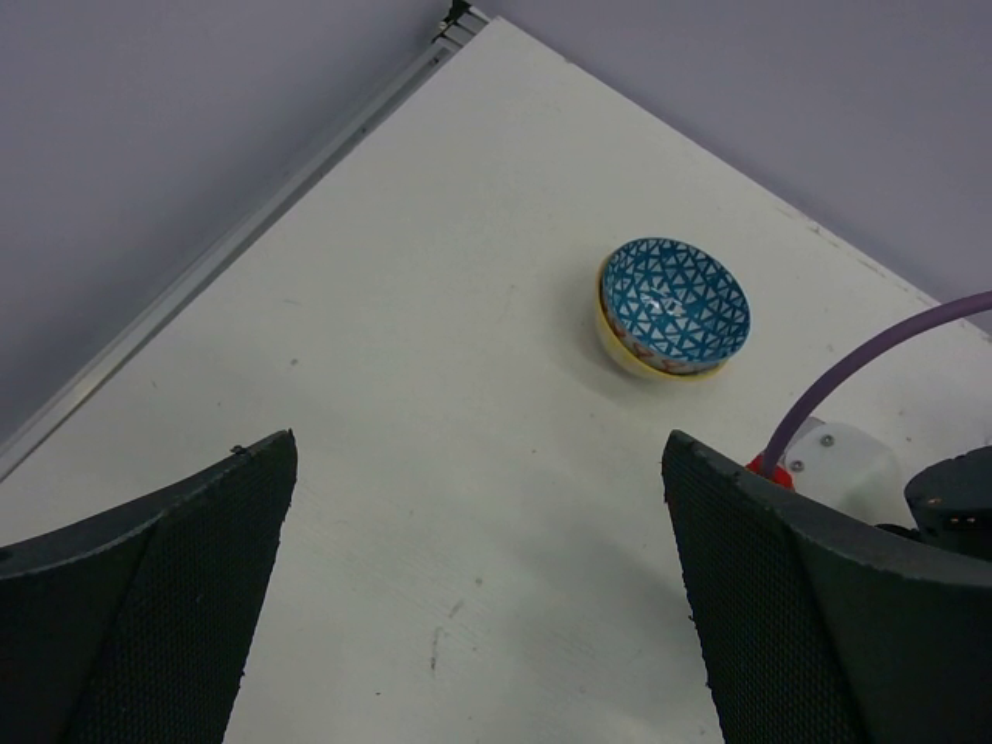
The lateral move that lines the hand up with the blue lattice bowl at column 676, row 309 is 0.152 meters right.
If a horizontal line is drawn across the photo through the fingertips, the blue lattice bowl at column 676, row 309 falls above it.
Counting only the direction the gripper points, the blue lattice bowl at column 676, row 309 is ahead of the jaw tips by 0.295 meters.
